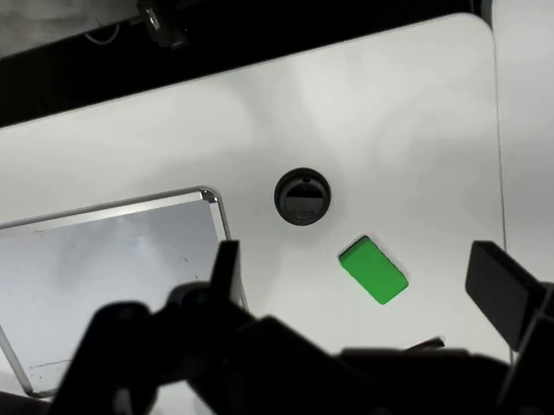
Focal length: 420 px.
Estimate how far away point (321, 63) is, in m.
0.528
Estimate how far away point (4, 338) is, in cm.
62.6
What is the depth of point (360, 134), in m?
0.564
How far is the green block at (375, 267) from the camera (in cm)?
62.4
